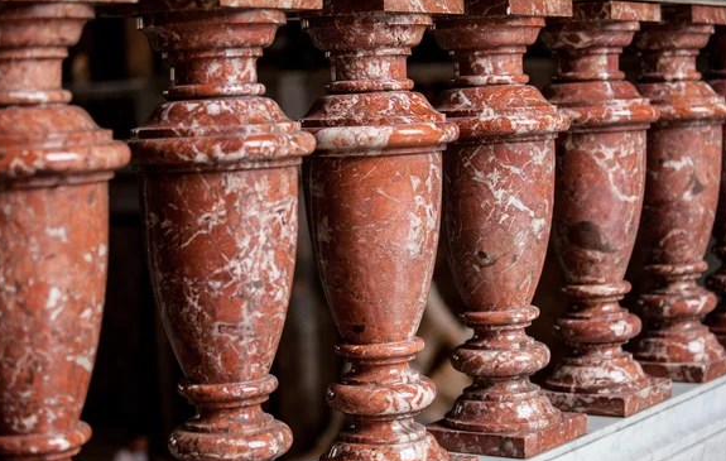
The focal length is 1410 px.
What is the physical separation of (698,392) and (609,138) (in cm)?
70

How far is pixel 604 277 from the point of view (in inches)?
112

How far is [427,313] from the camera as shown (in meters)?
5.36

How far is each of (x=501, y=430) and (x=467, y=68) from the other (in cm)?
65

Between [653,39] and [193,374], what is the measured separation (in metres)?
1.50

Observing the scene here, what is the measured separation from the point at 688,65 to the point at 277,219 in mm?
1445

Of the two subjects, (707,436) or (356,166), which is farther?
(707,436)

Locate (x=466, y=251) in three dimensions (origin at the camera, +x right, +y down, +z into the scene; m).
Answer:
(0.18, 0.04, 2.48)

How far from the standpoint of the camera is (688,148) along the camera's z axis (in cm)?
306

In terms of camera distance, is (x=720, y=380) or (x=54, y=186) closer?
(x=54, y=186)

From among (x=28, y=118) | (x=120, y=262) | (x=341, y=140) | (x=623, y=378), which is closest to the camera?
(x=28, y=118)

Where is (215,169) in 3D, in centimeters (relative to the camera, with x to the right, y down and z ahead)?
(-20, -8, 193)

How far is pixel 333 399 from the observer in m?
2.28

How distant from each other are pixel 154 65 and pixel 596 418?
6.79 metres

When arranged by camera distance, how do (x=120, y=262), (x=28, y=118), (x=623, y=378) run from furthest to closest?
(x=120, y=262) → (x=623, y=378) → (x=28, y=118)

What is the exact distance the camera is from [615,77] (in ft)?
9.22

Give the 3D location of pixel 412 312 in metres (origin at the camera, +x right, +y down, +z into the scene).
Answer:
(0.08, 0.13, 2.24)

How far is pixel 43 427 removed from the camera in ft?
5.86

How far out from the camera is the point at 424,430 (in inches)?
91.7

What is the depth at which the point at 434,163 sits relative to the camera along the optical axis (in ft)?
7.30

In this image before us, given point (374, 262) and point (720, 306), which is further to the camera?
point (720, 306)

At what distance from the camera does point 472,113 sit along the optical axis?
96.4 inches

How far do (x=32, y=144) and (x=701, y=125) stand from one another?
5.90 feet
